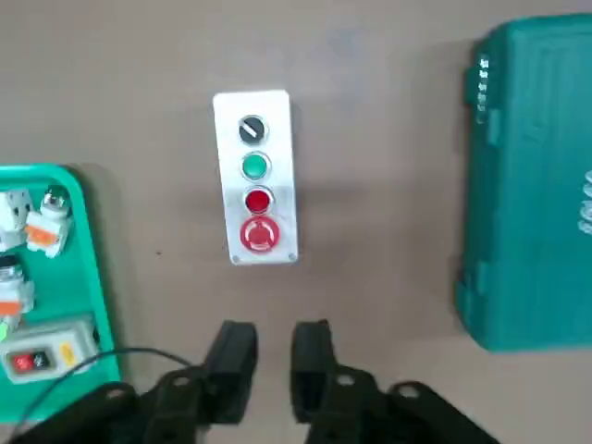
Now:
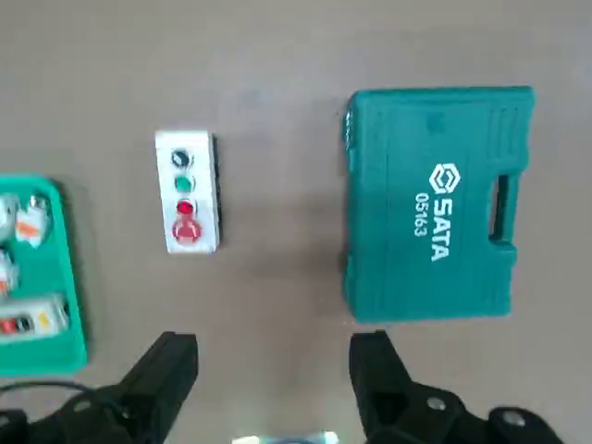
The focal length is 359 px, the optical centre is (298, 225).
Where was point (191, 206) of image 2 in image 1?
[266, 198]
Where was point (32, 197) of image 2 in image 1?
[47, 193]
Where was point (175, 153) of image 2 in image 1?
[244, 121]
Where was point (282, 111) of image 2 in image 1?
[382, 62]
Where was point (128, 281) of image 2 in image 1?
[172, 299]
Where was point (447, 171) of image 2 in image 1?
out of view
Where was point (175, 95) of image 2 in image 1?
[234, 45]
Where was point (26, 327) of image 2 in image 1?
[45, 363]
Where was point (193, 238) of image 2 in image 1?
[269, 242]
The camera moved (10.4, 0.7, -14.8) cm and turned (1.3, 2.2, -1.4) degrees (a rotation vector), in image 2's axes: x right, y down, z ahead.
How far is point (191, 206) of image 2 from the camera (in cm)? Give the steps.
Match in image 1: (266, 198)
Lens distortion: small
Corrected for the turn = (266, 198) rotated by (-1.3, -2.2, 1.4) degrees = (253, 205)
Shift in x = 253 - 191 = 62 px
Pixels from centre = 253 - 298 = -45 px
Depth = (focal length · move right - pixels from centre · move ahead) / shift = (359 · 10.4 - (-45) · (-14.8)) / 62 = (3733.6 - 666) / 62 = 3067.6 / 62 = 49.5 cm
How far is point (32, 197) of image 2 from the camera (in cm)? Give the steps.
Match in image 1: (47, 193)
Lens distortion: small
Corrected for the turn = (47, 193) rotated by (-1.3, -2.2, 1.4) degrees = (27, 194)
Shift in x = 27 - 32 = -5 px, too small to triangulate
Estimated depth ≈ 54.0 cm
